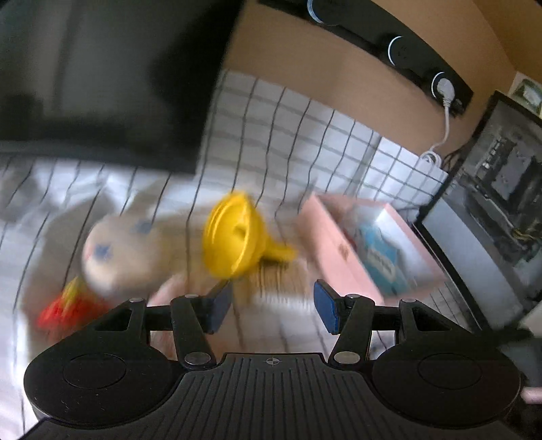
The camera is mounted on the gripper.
what depth is pixel [242, 25] at
(in inches)
10.9
what depth is pixel [355, 44] at
(in inches)
12.5
what depth is pixel [76, 263] at
(in inches)
7.3
